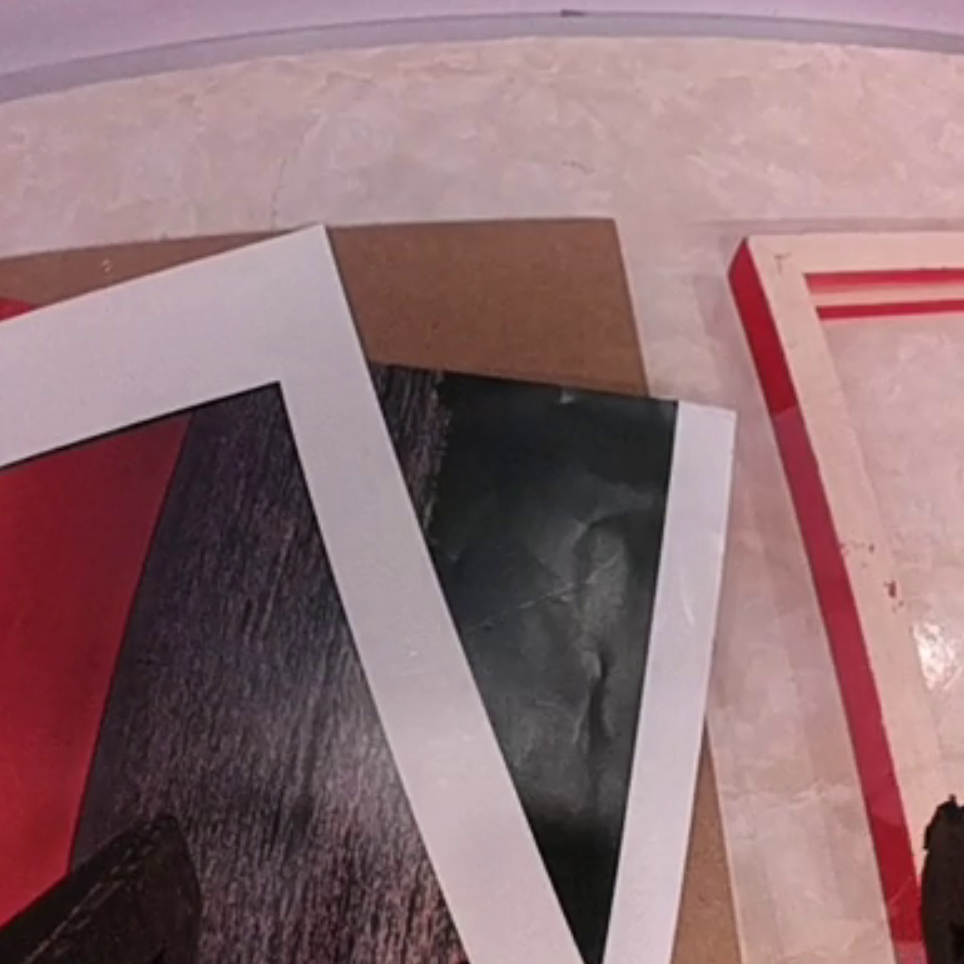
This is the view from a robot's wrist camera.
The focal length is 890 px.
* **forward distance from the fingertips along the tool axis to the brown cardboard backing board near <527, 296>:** 19.4 centimeters
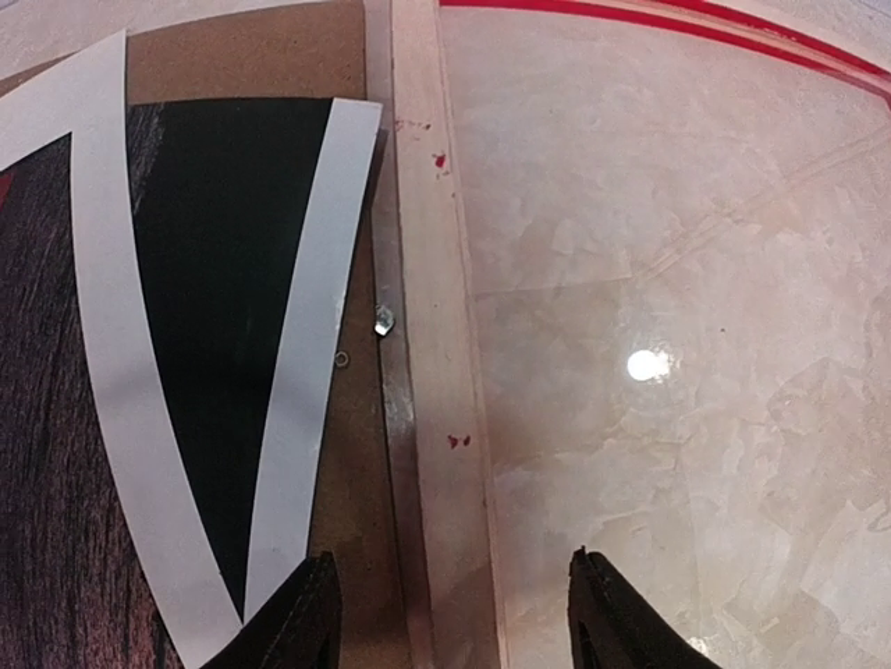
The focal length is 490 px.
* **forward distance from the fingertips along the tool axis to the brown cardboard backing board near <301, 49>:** 12.6 centimeters
